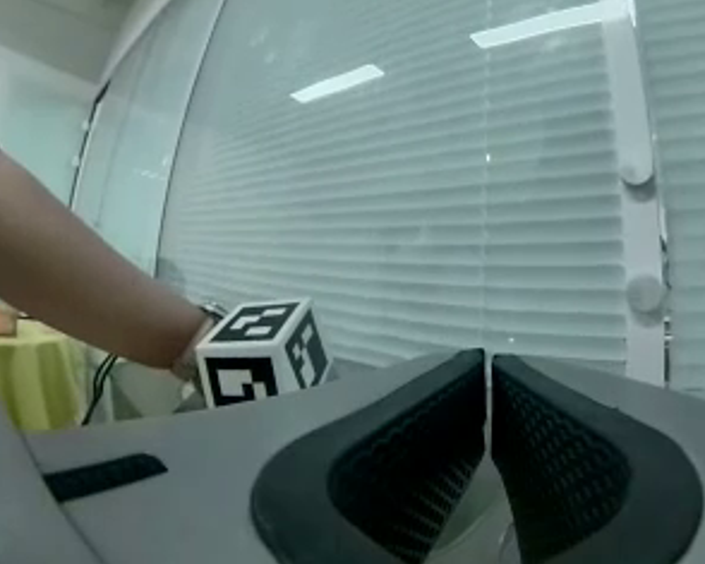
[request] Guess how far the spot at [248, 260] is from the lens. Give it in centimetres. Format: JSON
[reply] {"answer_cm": 66.8}
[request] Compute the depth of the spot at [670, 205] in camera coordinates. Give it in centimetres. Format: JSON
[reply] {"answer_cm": 22.5}
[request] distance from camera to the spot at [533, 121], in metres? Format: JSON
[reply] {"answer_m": 0.318}
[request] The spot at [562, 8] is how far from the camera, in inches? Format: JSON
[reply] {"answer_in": 11.1}
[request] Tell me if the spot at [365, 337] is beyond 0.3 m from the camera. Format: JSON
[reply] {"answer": true}
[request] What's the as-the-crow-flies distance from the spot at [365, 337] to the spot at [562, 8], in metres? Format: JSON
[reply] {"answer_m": 0.473}
